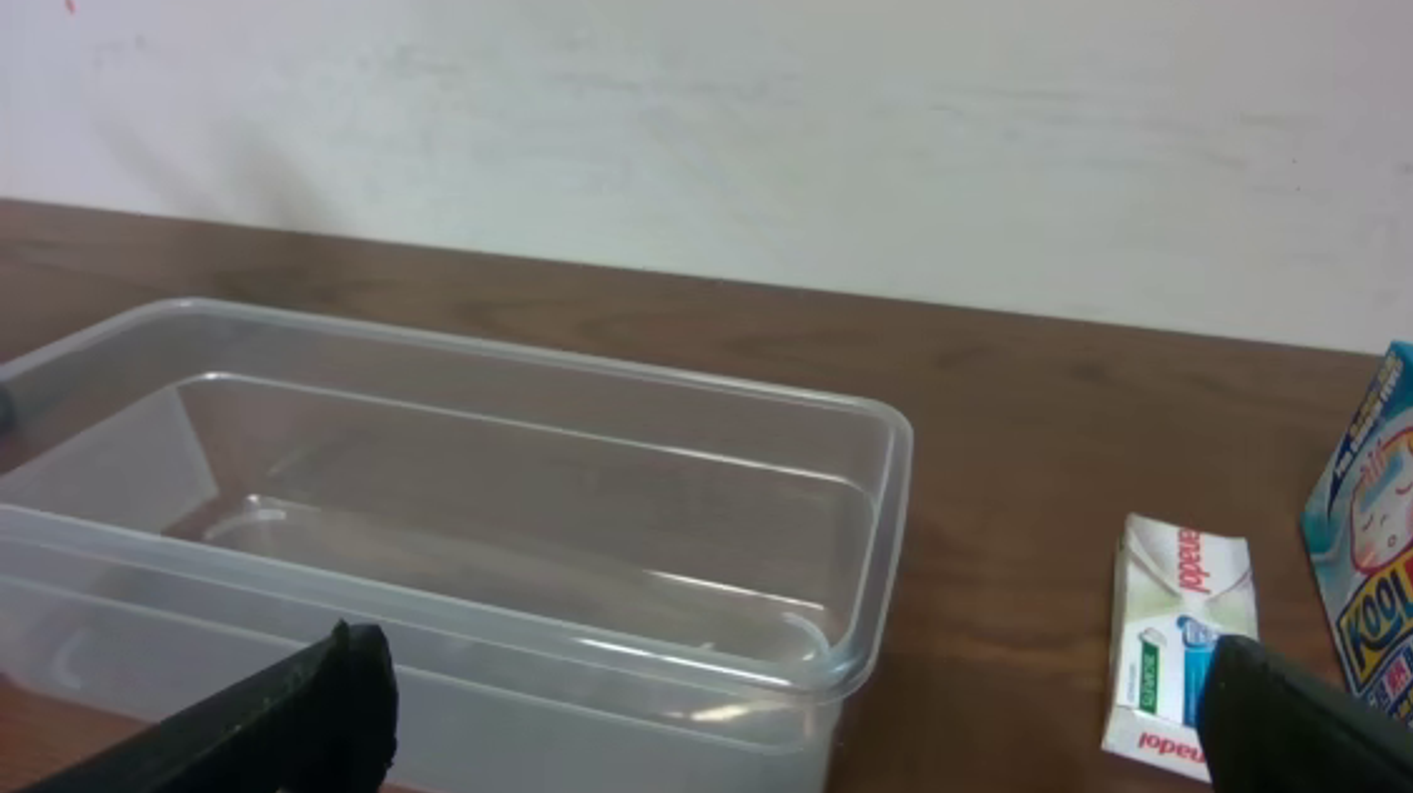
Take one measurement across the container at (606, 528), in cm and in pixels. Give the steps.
Real size ≈ 15.7 cm
Edge pixels: (398, 781), (468, 340)
Size in pixels = √((468 - 398)² + (781 - 340)²) = 447 px
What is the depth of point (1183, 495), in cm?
42.3
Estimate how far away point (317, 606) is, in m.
0.216
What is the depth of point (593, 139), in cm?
60.5
